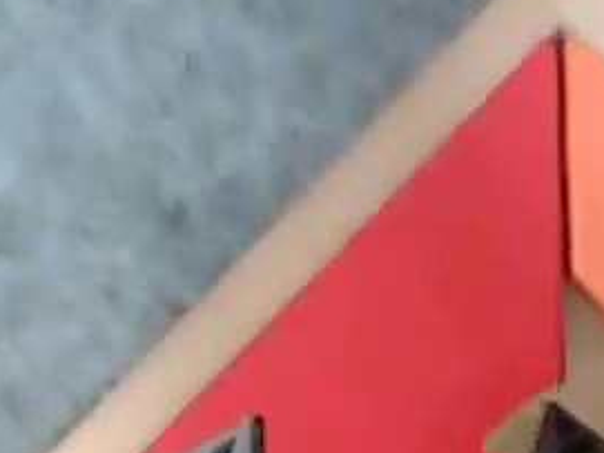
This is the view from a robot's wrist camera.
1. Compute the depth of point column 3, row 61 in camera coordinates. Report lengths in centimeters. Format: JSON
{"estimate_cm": 16.8}
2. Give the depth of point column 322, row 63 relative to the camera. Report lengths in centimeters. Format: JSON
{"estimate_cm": 16.2}
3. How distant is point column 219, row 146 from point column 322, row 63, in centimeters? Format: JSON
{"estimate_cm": 2.1}
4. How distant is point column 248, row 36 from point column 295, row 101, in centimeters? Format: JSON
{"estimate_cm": 1.3}
